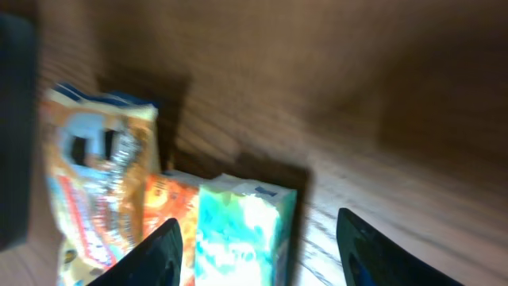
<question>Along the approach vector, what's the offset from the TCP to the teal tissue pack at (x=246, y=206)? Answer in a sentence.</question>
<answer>The remaining forward travel before the fingers are even with the teal tissue pack is 35 mm.</answer>
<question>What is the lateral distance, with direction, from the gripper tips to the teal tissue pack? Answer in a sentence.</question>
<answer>The TCP must translate sideways to align with the teal tissue pack, by 3 mm left.</answer>
